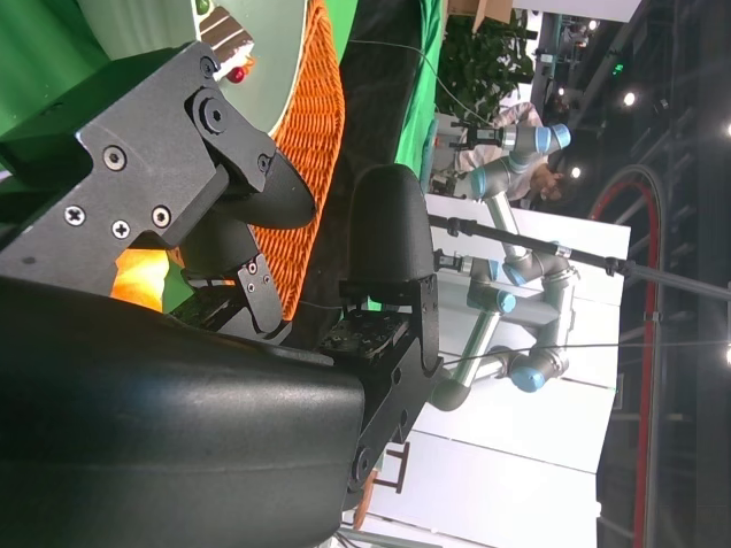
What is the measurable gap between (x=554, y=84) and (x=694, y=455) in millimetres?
3841

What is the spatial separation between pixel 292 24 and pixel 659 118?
506.6 cm

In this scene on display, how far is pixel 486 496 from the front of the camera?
1807mm

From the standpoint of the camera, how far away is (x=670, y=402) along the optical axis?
3608 millimetres

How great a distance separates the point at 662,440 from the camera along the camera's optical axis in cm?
357.1

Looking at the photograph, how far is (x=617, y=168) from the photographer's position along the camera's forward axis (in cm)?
489.5

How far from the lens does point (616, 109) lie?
4.793 meters

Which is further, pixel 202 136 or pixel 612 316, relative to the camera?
pixel 612 316

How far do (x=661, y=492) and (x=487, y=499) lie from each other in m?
2.642

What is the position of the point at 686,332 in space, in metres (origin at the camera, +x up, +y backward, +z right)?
(-0.453, -3.373, 2.479)

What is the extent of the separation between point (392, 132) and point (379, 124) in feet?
0.125

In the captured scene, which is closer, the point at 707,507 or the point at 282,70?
the point at 282,70

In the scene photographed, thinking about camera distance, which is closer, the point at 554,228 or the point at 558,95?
the point at 554,228

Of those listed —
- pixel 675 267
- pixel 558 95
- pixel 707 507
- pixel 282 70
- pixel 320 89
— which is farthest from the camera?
pixel 558 95

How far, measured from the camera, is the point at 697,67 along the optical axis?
3739 millimetres

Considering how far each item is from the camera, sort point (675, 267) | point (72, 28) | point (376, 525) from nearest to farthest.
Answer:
point (72, 28), point (376, 525), point (675, 267)

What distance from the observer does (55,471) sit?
6.6 cm

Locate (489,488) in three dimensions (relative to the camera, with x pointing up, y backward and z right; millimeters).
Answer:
(-886, -1821, 509)

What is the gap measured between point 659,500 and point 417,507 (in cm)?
282.7

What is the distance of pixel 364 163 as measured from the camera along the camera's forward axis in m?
1.026

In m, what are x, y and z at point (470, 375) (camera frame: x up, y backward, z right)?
(-0.329, -1.447, 0.342)

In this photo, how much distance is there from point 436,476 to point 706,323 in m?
2.564

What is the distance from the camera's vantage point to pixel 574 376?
1866 mm
